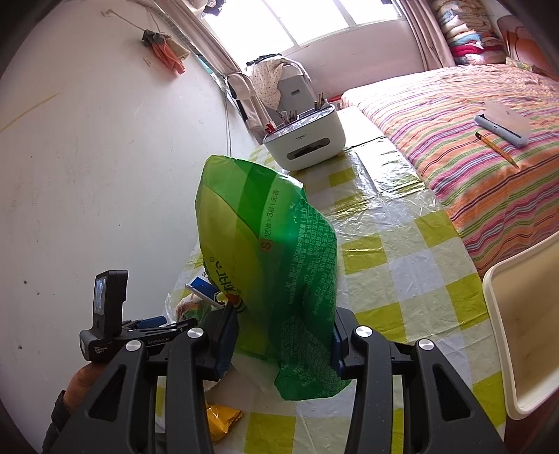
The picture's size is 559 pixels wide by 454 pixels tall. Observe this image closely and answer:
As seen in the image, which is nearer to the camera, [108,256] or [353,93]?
[108,256]

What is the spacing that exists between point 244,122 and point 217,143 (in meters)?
0.56

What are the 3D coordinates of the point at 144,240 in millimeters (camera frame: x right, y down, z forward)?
(-459, 9, 629)

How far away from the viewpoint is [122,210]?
1.874ft

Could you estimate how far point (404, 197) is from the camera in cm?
29.7

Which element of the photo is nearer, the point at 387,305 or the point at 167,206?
the point at 387,305

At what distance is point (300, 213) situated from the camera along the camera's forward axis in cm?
8.3

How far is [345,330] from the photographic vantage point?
81 millimetres

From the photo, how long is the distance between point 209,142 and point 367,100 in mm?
879

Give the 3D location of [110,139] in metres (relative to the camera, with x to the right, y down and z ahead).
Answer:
(-0.621, -0.362, 0.542)

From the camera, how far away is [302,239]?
0.268 ft

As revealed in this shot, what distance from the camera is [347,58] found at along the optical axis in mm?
1793

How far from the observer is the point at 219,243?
0.09 meters

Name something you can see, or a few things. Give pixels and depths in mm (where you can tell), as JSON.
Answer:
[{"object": "green plastic tissue wrapper", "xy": [273, 251], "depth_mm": 82}, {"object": "bed", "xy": [472, 140]}, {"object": "cream trash bin", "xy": [524, 335]}, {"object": "yellow wrapper", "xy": [220, 419]}, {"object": "checked table", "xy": [395, 265], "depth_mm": 230}]

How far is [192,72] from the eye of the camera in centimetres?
107.6

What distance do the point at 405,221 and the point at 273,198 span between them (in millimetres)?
258

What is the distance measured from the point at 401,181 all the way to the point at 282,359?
1.157 feet

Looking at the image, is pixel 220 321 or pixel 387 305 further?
pixel 387 305
